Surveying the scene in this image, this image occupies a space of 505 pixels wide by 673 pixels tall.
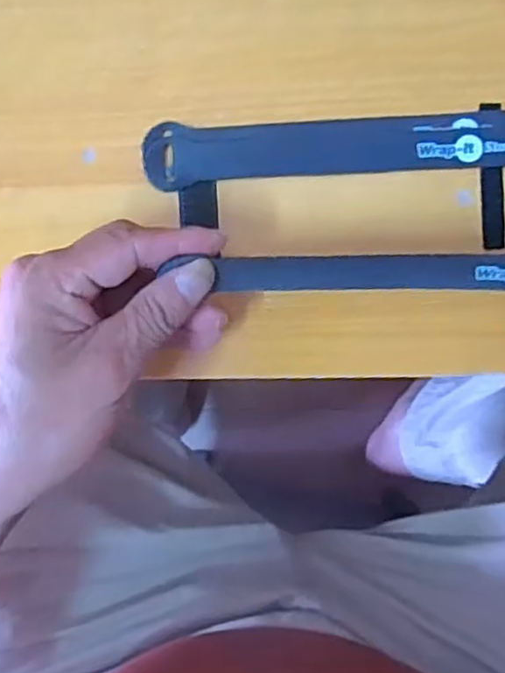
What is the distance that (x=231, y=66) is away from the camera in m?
0.334

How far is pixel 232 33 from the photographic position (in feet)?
1.095

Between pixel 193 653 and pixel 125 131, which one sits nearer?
pixel 125 131

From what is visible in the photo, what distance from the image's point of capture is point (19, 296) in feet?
0.828

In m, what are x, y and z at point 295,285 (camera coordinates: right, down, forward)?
(0.019, -0.024, 0.301)

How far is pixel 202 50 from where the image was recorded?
0.333m

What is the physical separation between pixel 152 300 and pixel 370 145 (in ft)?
0.459

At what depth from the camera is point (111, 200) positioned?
1.099 ft

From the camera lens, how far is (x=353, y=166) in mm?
335

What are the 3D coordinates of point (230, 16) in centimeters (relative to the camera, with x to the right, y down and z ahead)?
(-1.1, -16.7, 33.3)

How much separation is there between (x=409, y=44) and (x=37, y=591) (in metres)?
0.356

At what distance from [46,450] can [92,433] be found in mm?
18

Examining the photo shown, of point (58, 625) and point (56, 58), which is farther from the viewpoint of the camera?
point (58, 625)

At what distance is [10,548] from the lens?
0.385m

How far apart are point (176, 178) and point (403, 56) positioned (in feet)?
0.429

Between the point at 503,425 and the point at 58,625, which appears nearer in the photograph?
the point at 58,625

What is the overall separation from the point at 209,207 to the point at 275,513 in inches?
30.68

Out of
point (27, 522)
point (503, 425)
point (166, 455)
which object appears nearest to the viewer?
point (27, 522)

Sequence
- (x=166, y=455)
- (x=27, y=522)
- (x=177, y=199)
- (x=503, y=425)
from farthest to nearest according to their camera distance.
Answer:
(x=503, y=425) → (x=166, y=455) → (x=27, y=522) → (x=177, y=199)

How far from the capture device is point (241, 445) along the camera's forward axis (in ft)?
3.454

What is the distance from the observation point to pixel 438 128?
32.7 cm

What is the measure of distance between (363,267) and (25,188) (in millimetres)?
177

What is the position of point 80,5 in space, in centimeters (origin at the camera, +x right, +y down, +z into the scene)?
(-9.1, -17.5, 33.3)
